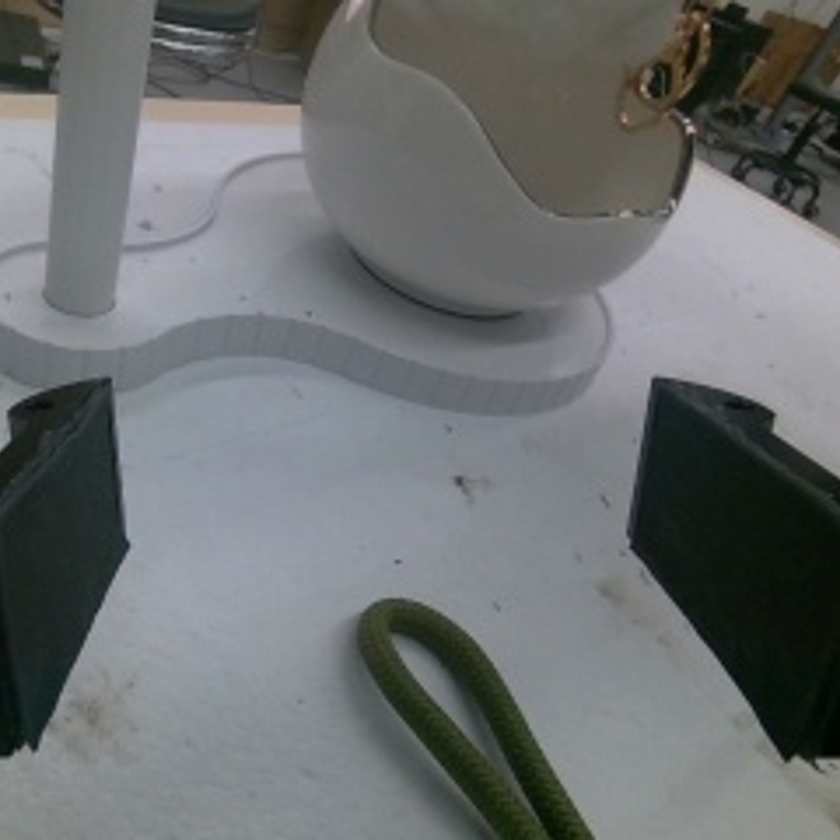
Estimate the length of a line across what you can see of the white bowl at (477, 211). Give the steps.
True size ≈ 13.7 cm
Edges: (306, 157), (691, 157)
Size in the image = 691 − 306 = 385 px
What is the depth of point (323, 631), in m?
0.176
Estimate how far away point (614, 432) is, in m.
0.278
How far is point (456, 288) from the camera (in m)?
0.256
